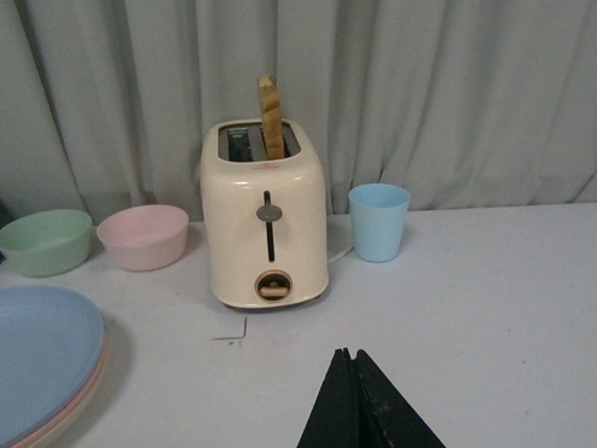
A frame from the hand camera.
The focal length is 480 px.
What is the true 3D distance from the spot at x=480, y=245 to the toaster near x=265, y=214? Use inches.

13.7 inches

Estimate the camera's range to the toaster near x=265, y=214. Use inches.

17.9 inches

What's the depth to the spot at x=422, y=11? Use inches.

23.0 inches

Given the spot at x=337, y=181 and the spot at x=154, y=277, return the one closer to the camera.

the spot at x=154, y=277

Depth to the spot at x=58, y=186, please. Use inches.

27.0 inches

